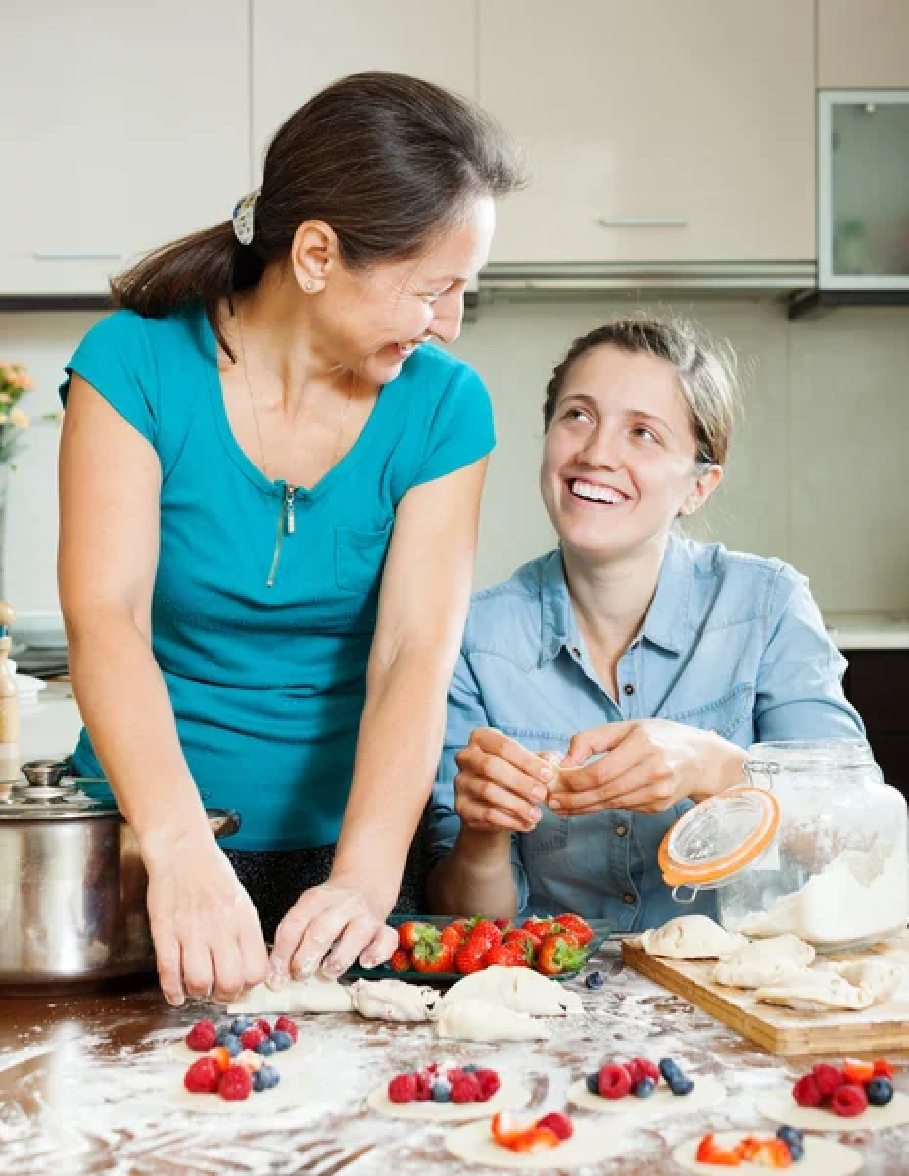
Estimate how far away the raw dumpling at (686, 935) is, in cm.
124.0
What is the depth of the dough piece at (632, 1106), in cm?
93.0
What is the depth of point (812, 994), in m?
1.086
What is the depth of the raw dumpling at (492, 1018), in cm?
105.7
